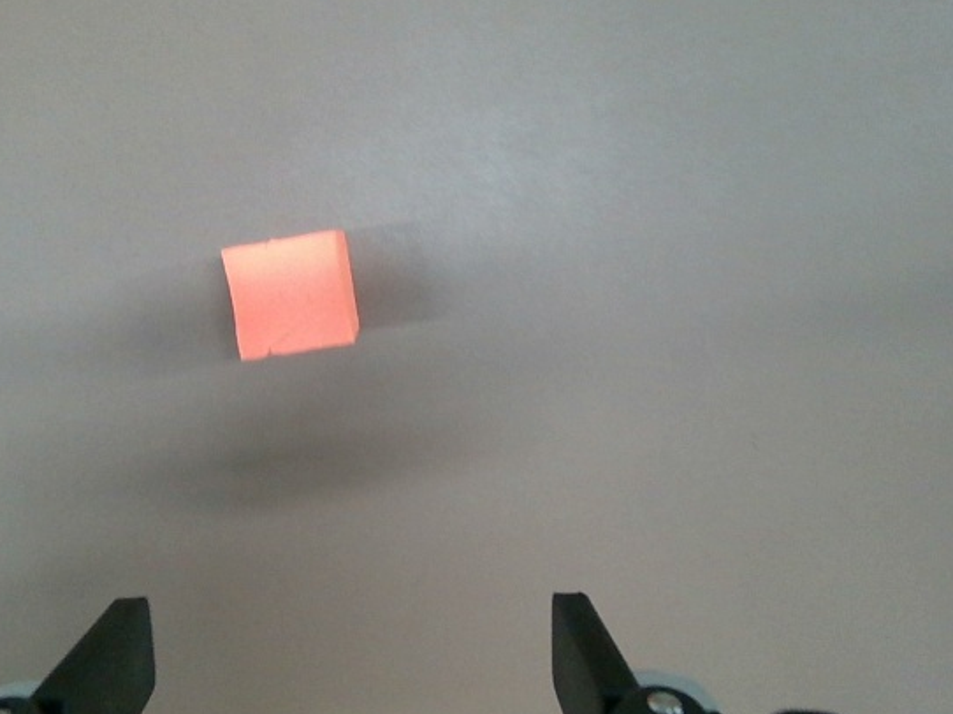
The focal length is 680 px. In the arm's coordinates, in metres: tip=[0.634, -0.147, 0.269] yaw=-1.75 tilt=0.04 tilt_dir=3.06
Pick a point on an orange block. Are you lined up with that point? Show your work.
Orange block: at (290, 285)
Spot straight below the gripper: (375, 387)
Gap right in the image ≈ -0.044 m
Gap up in the image ≈ 0.067 m
Image right, in the arm's axes = (cos(yaw), sin(yaw)) = (cos(-1.75), sin(-1.75)) = (-0.178, -0.984)
Image up, in the arm's axes = (-sin(yaw), cos(yaw)) = (0.984, -0.178)
Move = gap right · image right + gap up · image up = -0.044 · (-0.178, -0.984) + 0.067 · (0.984, -0.178) = (0.074, 0.031) m
New position = tip + move = (0.634, -0.147) + (0.074, 0.031) = (0.708, -0.116) m
Distance to move = √(0.074² + 0.031²) = 0.080 m
Lined up (within 0.02 m)? 0.080 ≥ 0.02, so no
